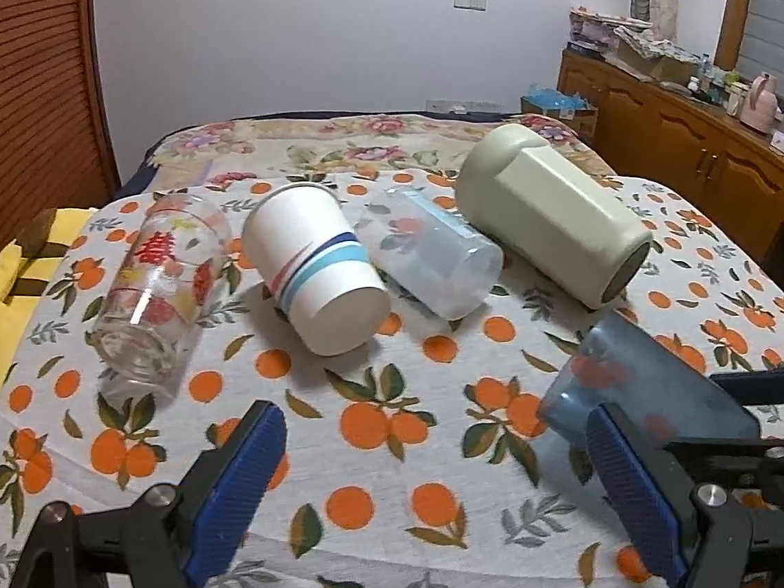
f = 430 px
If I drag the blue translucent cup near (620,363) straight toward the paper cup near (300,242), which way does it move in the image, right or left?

left

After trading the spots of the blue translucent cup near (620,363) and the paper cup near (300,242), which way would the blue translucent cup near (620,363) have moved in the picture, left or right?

left

